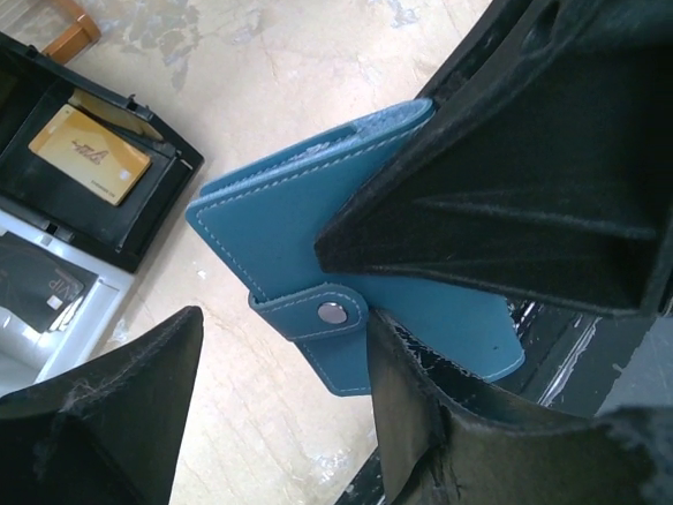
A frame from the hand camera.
1. Give the along-axis distance from the fingertip plane to the gold-tan card @ [72, 141]. Use a full sentence.
The forward offset of the gold-tan card @ [72, 141] from the gripper's fingertips along the gripper's axis is 265 millimeters.
2. How far do the fingertips need to slide left or right to match up with the black card @ [21, 278]? Use a full sentence.
The left-right offset of the black card @ [21, 278] with respect to the end effector is 244 millimeters to the left.
3. Which way to the gold-tan card @ [72, 141] from the tool tip, left or right? Use a full sentence.
Relative to the gripper, the gold-tan card @ [72, 141] is on the left.
4. Tell the distance of the fingers tips to the blue card holder @ [262, 215]. Use a full sentence.
The straight-line distance between the gripper tips and the blue card holder @ [262, 215] is 39 millimeters.
5. From this vantage point, how far off is the black card @ [21, 278]? Use a full sentence.
The photo places the black card @ [21, 278] at a depth of 389 millimeters.
